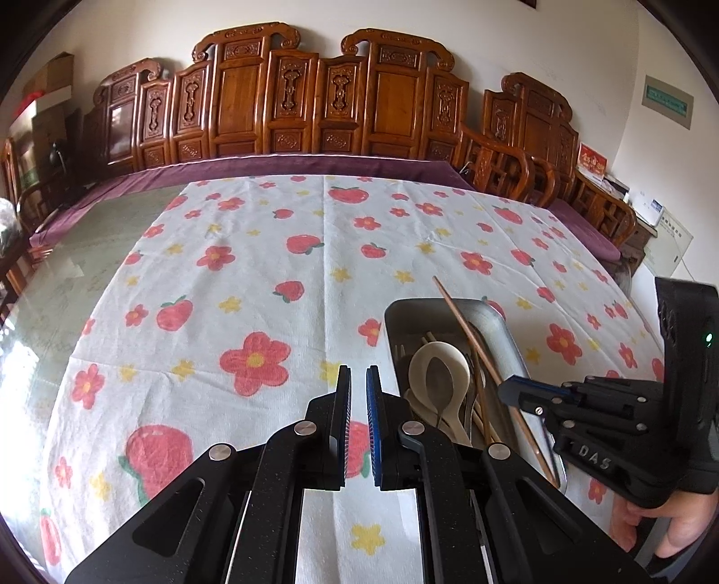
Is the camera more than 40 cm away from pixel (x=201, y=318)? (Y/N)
N

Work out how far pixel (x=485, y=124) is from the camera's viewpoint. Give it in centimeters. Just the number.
104

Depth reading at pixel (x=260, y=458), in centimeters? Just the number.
7

